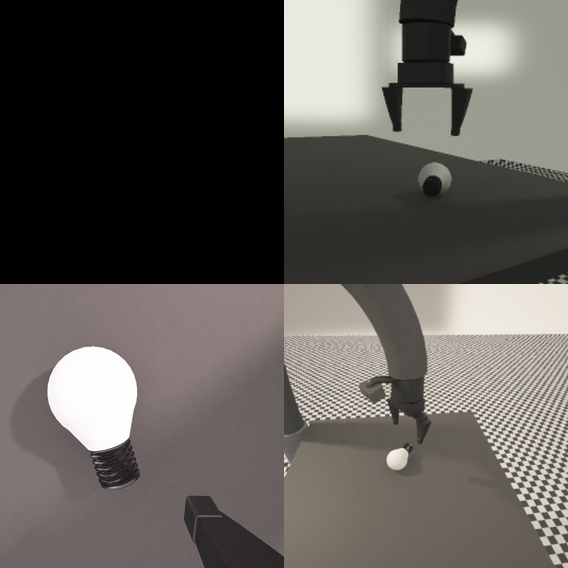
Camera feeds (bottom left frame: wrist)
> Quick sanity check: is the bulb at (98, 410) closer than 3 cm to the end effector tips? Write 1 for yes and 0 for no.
0
